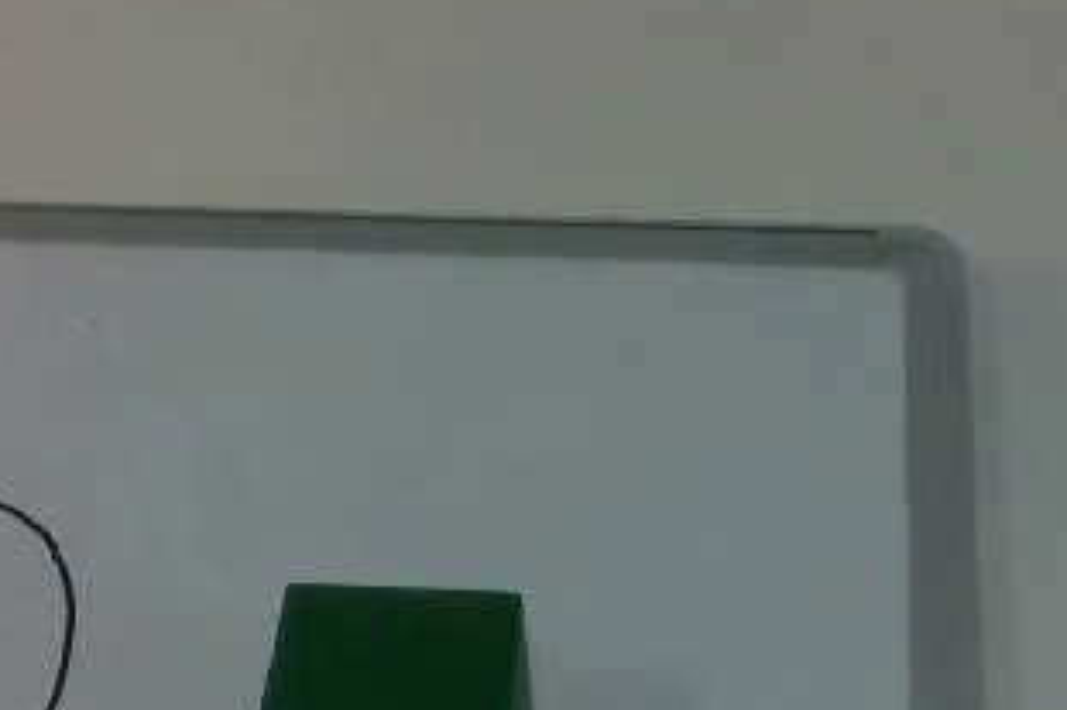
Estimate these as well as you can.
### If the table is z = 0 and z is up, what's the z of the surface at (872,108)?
0.0 inches.

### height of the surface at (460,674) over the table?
2.1 inches.

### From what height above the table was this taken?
14.6 inches.

